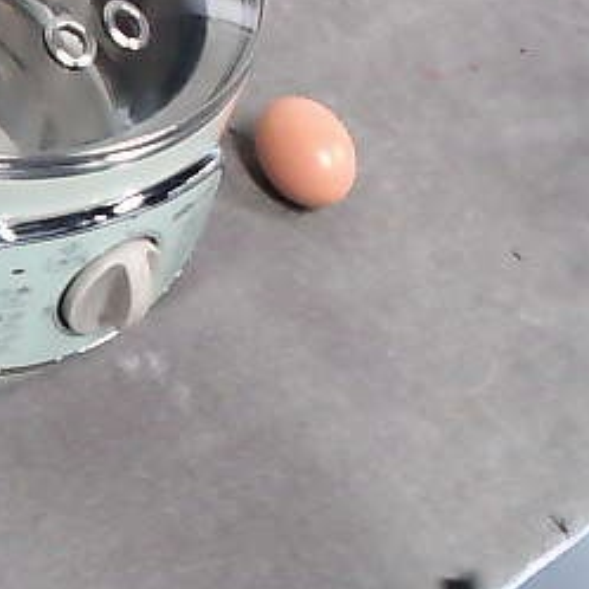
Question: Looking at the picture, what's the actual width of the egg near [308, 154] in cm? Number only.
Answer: 4.7

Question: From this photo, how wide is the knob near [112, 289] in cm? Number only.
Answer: 3.9

